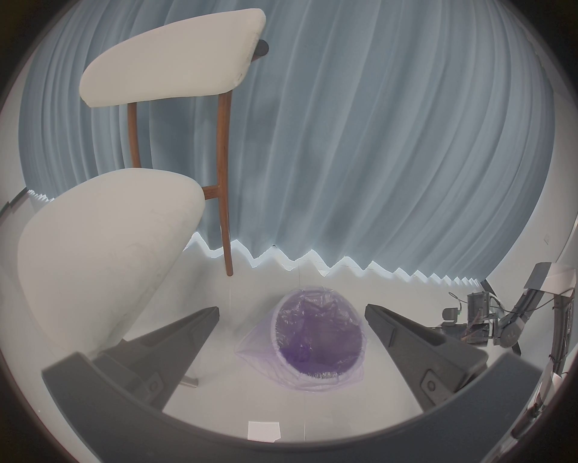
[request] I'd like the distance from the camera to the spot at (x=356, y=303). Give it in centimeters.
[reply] 65.9
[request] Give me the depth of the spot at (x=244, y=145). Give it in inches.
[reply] 19.7
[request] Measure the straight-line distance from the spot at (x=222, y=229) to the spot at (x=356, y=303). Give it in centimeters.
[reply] 65.9
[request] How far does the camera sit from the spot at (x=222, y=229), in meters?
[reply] 0.471
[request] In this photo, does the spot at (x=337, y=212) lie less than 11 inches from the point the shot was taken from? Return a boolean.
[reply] false
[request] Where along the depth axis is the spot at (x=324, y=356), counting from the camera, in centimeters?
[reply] 35.1
